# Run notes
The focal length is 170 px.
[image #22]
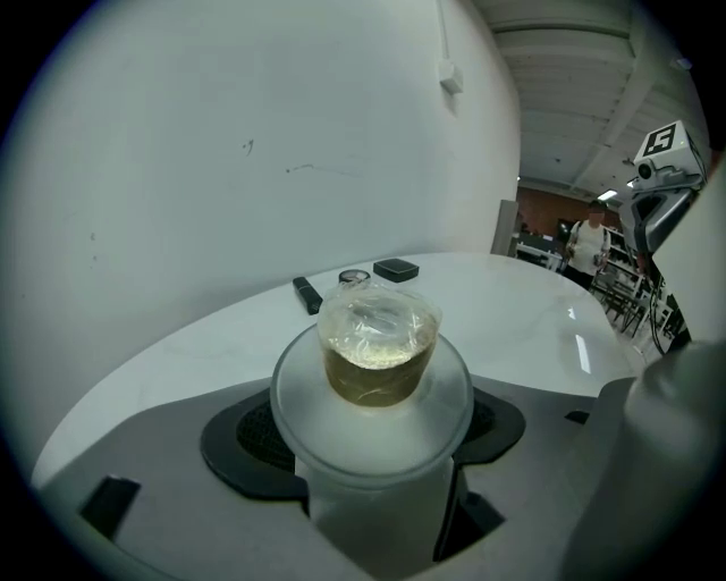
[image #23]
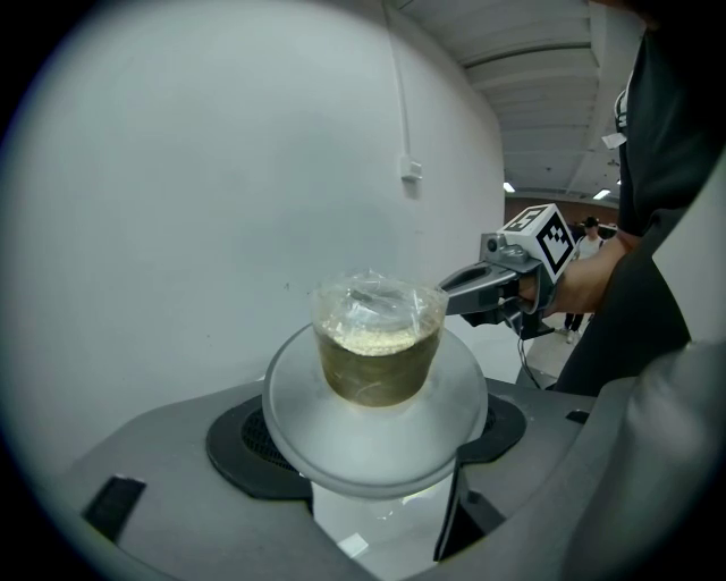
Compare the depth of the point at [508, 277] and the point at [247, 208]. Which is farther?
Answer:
point at [247, 208]
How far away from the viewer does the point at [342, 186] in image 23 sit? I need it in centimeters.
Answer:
47.1
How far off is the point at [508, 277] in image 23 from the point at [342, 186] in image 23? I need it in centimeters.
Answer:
49.2
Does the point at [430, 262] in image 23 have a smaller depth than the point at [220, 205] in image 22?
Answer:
No
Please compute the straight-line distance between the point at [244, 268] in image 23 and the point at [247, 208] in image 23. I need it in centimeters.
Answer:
14.7
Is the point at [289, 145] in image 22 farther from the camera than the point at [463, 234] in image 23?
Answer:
No
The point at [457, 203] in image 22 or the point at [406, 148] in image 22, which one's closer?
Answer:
point at [406, 148] in image 22
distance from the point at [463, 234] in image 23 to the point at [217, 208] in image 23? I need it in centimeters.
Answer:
125.5
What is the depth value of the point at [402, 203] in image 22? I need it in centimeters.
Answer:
38.6
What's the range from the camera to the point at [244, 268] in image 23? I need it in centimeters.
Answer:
37.1
